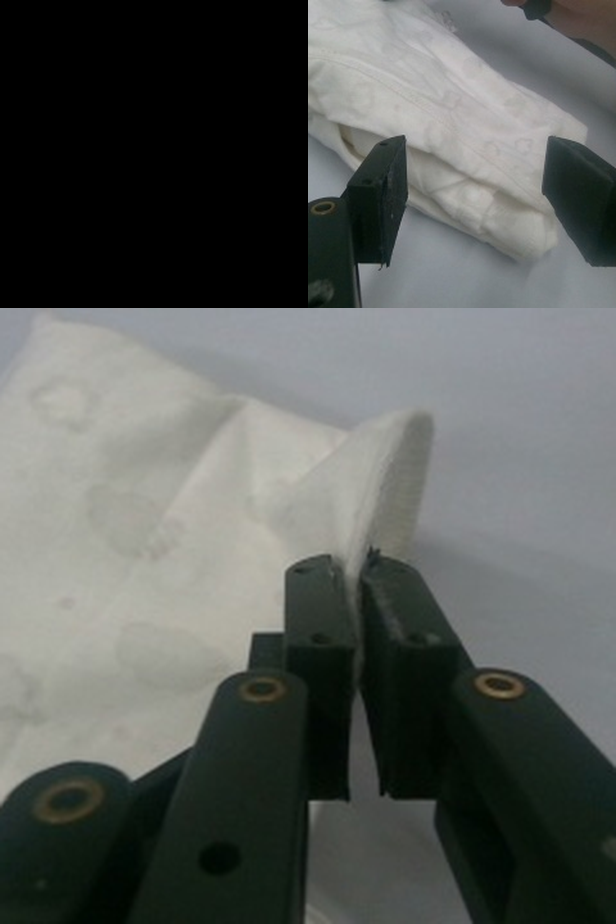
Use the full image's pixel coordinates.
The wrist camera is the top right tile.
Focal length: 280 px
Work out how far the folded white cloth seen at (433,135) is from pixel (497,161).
4.7 cm
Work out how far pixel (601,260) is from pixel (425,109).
10.7 cm
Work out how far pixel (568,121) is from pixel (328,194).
17.5 cm
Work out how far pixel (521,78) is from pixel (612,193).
22.4 cm
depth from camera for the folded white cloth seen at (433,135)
15.1 cm
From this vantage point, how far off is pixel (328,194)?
14.6 cm
